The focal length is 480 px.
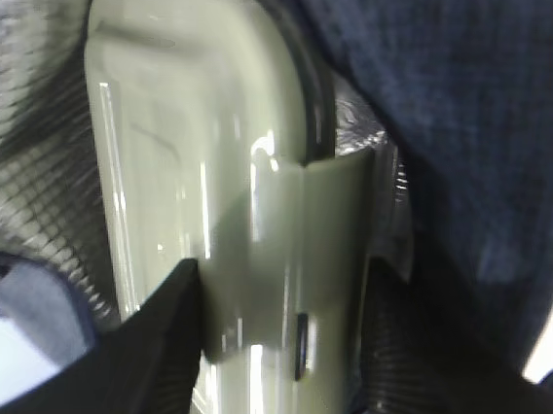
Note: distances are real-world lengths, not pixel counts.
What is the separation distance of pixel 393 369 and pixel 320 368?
0.026 m

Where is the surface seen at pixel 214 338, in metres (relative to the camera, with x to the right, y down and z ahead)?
(-0.014, 0.030, 0.111)

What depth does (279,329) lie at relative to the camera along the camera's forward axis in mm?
102

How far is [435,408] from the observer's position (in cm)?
6.5

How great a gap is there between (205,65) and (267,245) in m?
0.038

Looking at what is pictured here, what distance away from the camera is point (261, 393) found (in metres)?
0.109

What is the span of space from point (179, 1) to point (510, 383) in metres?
0.092

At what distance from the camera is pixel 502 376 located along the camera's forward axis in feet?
0.232

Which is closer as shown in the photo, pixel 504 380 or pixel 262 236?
pixel 504 380

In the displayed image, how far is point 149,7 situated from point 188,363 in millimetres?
78

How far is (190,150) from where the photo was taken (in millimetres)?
100

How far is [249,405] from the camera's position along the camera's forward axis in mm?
112

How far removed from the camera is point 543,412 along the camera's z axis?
60 millimetres

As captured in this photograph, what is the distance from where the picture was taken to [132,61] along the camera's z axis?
111mm

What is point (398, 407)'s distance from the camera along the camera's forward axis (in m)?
0.083

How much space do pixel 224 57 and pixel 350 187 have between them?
0.115 ft

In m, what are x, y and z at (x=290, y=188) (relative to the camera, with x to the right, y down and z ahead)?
(0.003, -0.004, 0.091)

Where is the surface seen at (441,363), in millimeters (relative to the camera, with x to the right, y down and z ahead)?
(25, 24, 74)

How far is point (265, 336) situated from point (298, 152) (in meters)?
0.041
